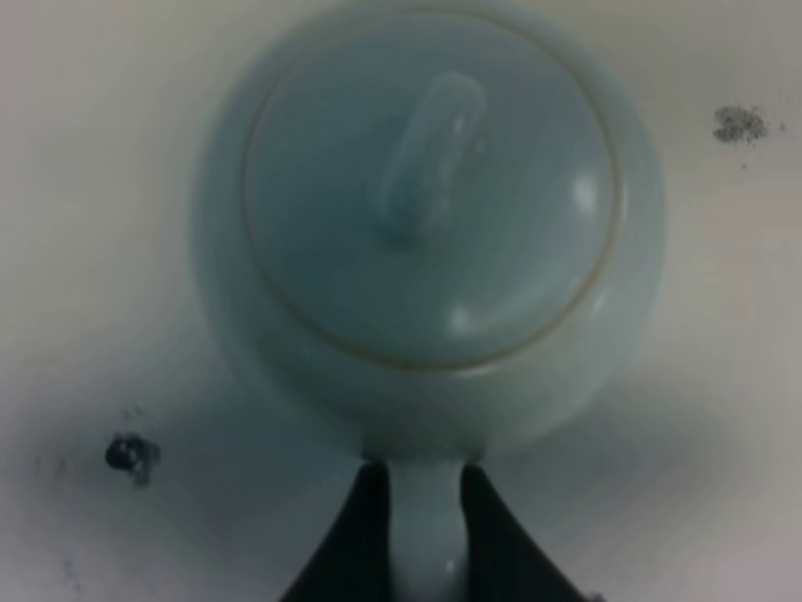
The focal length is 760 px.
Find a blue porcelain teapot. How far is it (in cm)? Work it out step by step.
Location: (426, 213)
Edges: (293, 419), (563, 35)
Apparent span = √((563 − 293)² + (419 − 35)²) = 469 px
Real span ≈ 10.5 cm
Depth = focal length × real span ÷ apparent span = 760 × 10.5 ÷ 469 = 17.0 cm
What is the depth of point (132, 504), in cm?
16.6
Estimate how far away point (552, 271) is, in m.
0.167
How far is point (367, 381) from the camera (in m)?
0.163
